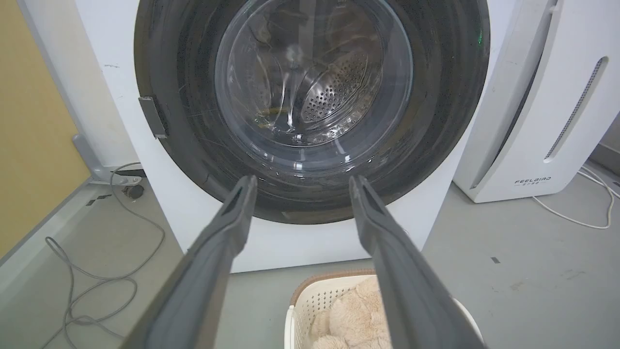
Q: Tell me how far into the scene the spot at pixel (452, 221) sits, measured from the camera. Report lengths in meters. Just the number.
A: 0.788
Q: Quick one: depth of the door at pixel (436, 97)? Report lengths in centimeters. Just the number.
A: 36.0
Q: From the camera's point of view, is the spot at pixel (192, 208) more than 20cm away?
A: Yes
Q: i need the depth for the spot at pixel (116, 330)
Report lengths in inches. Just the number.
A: 21.0
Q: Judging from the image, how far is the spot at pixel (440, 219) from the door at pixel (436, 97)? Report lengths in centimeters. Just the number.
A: 57.3
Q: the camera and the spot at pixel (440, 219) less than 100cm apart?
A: Yes
